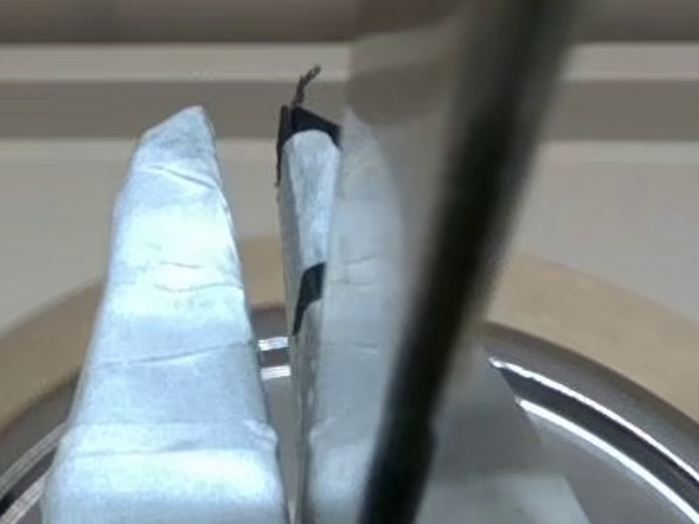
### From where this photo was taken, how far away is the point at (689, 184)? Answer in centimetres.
Maybe 34.9 centimetres.

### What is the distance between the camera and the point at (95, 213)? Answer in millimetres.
About 329 millimetres.

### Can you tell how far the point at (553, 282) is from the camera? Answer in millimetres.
About 321 millimetres from the camera.

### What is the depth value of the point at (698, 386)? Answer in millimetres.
I'd say 309 millimetres.

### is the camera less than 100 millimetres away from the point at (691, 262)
No

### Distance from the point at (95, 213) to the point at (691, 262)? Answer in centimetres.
Looks like 17.7 centimetres.

